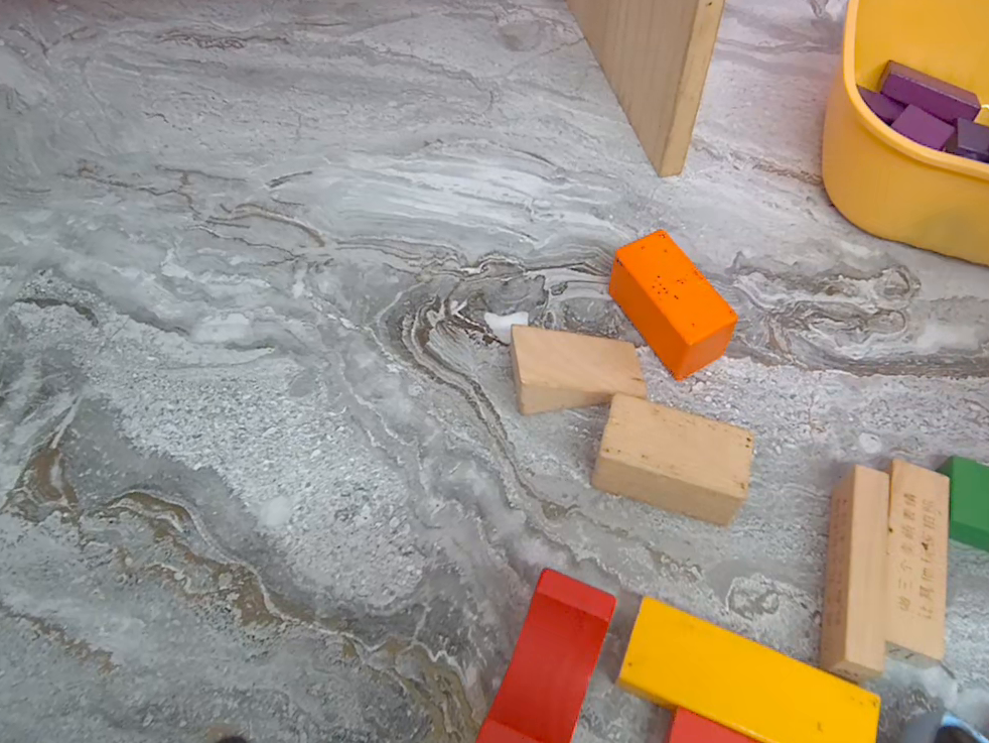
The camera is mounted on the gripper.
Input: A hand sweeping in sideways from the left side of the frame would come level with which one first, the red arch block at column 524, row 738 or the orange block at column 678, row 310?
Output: the red arch block
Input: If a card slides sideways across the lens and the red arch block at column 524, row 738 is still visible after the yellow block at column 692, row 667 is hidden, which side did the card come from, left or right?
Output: right
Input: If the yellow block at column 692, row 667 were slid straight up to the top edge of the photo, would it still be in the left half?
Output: no
